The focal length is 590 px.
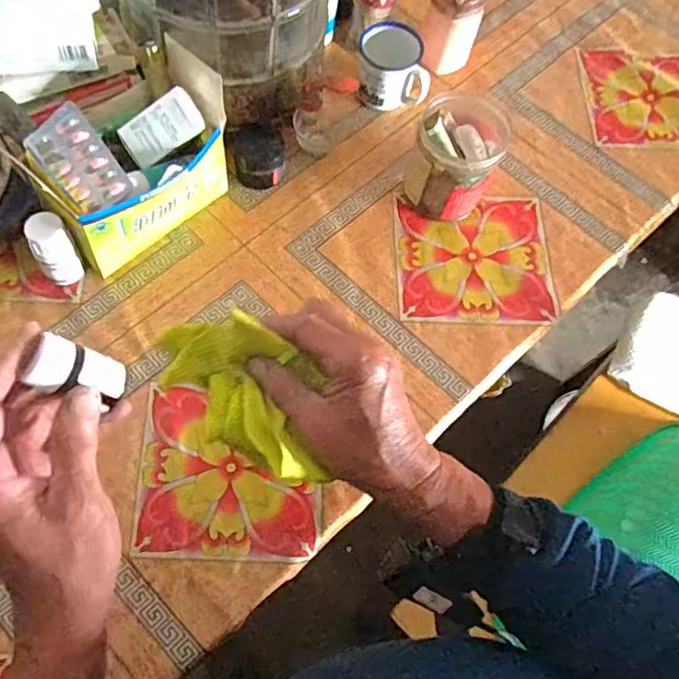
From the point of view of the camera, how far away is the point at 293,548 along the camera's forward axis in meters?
0.476

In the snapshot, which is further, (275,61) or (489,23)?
(489,23)

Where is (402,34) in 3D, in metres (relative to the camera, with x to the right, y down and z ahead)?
(0.062, -0.313, 0.646)

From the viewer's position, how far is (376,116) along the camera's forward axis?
675mm

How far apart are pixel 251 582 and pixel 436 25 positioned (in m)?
0.603

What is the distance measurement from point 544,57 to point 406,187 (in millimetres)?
262

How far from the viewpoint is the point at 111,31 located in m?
0.572

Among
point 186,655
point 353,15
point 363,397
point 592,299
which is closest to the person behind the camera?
point 363,397

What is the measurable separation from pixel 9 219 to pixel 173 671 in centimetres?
43.4

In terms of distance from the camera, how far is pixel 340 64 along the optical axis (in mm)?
708

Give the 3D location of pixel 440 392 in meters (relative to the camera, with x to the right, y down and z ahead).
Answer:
(0.091, 0.049, 0.550)

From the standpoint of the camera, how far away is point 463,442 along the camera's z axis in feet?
4.874

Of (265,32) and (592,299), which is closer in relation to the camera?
(265,32)

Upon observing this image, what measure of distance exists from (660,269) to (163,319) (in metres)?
1.589

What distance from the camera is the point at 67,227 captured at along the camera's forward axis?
1.735ft

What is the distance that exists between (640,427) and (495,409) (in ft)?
1.372

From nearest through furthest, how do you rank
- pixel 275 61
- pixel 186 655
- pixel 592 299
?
pixel 186 655 < pixel 275 61 < pixel 592 299

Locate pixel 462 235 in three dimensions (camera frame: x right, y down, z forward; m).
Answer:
(0.123, -0.104, 0.626)

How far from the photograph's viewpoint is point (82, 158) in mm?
483

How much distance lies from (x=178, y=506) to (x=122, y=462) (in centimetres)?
6.1

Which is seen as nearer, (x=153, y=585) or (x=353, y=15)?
(x=153, y=585)

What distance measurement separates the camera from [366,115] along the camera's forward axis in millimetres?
673

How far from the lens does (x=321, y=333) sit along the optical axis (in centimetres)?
39.1
